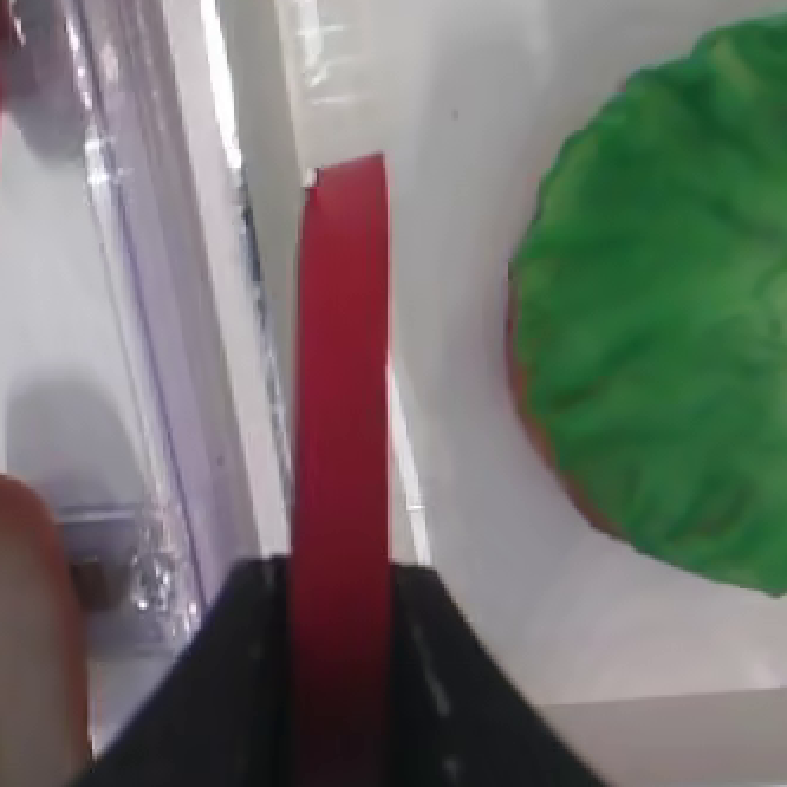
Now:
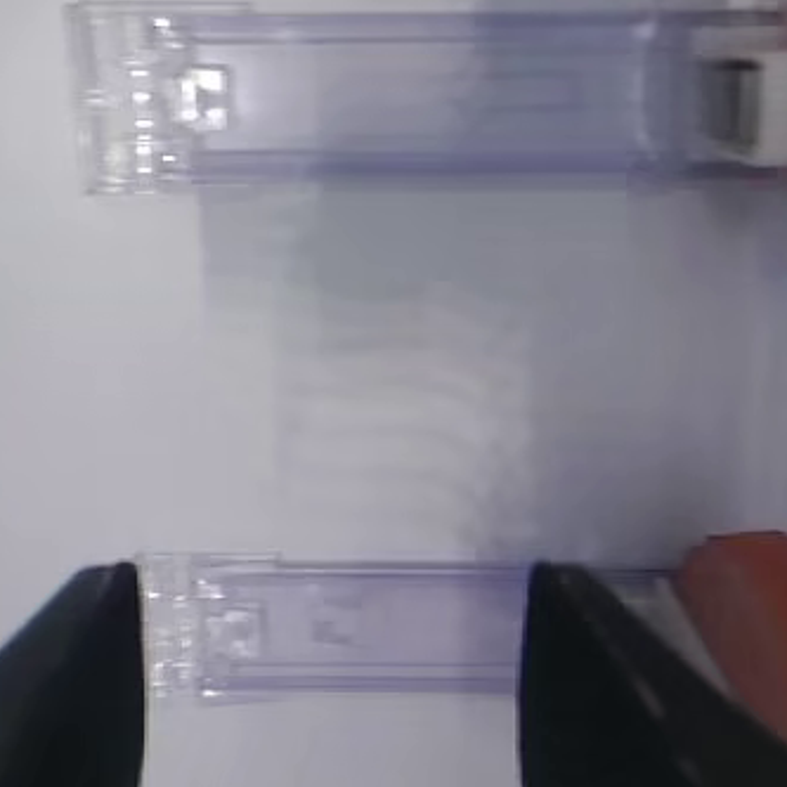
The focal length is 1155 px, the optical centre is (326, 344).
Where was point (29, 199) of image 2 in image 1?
out of view
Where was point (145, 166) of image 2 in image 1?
out of view
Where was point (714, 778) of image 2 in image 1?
on the gripper
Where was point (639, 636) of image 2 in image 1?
on the gripper
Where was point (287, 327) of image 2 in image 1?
out of view
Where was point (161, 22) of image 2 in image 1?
out of view
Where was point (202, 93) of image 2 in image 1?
out of view
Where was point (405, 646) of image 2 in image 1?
out of view
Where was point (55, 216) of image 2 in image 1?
out of view
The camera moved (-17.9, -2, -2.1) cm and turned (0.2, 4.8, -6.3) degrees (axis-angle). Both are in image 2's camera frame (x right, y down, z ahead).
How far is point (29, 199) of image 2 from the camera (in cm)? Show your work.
In image 1: out of view, so can't triangulate
Estimated depth ~ 25.1 cm
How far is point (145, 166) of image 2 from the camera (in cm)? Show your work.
In image 1: out of view, so can't triangulate
Estimated depth ~ 24.9 cm
